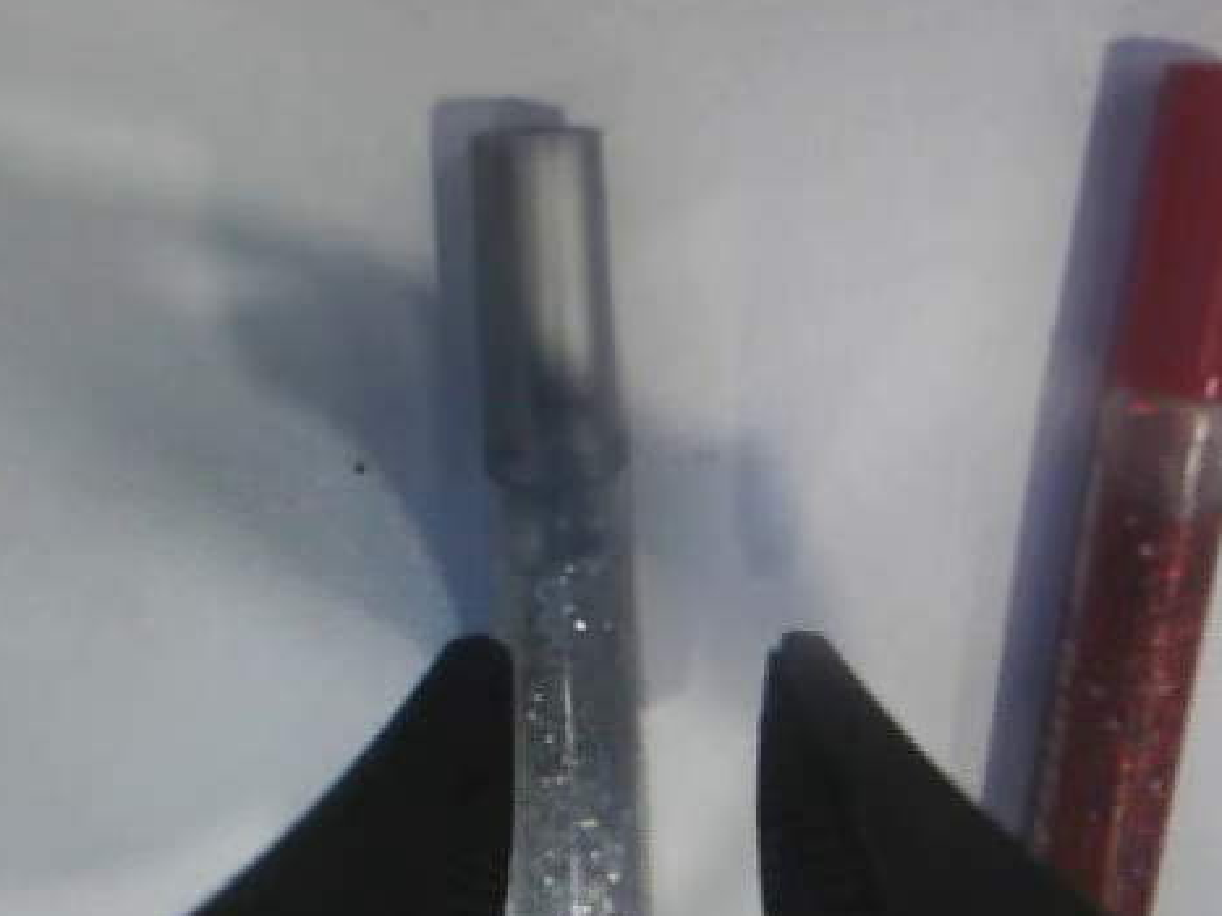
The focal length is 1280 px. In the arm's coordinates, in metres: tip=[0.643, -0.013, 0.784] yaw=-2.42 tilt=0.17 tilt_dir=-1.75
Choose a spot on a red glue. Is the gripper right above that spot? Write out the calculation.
Red glue: pixel (1152, 537)
Going straight down, the gripper lands at: (627, 682)
Gap right in the picture ≈ 0.054 m
Gap up in the picture ≈ 0.013 m
Picture right, in the arm's axes = (cos(yaw), sin(yaw)) = (cos(-2.42), sin(-2.42)) = (-0.751, -0.661)
Picture up, in the arm's axes = (-sin(yaw), cos(yaw)) = (0.661, -0.751)
Move = gap right × picture right + gap up × picture up = 0.054 × (-0.751, -0.661) + 0.013 × (0.661, -0.751) = (-0.032, -0.045) m
New position = tip + move = (0.643, -0.013) + (-0.032, -0.045) = (0.611, -0.058) m
Distance to move = √((-0.032)² + (-0.045)²) = 0.055 m
Lined up (within 0.02 m)? 0.055 ≥ 0.02, so no
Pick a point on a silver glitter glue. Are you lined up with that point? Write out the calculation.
Silver glitter glue: pixel (566, 590)
Going straight down, the gripper lands at: (627, 682)
Gap right in the picture ≈ -0.006 m
Gap up in the picture ≈ 0.010 m
Picture right, in the arm's axes = (cos(yaw), sin(yaw)) = (cos(-2.42), sin(-2.42)) = (-0.751, -0.661)
Picture up, in the arm's axes = (-sin(yaw), cos(yaw)) = (0.661, -0.751)
Move = gap right × picture right + gap up × picture up = -0.006 × (-0.751, -0.661) + 0.010 × (0.661, -0.751) = (0.011, -0.004) m
New position = tip + move = (0.643, -0.013) + (0.011, -0.004) = (0.654, -0.017) m
Distance to move = √(0.011² + (-0.004)²) = 0.012 m
Lined up (within 0.02 m)? 0.012 < 0.02, so yes
